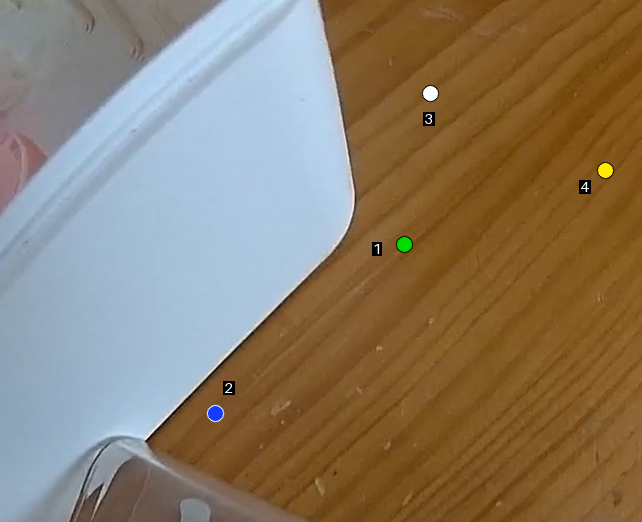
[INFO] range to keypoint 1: 14.3 cm
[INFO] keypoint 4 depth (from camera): 14.1 cm
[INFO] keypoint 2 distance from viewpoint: 13.5 cm
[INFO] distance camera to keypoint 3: 16.1 cm
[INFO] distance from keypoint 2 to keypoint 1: 6.4 cm
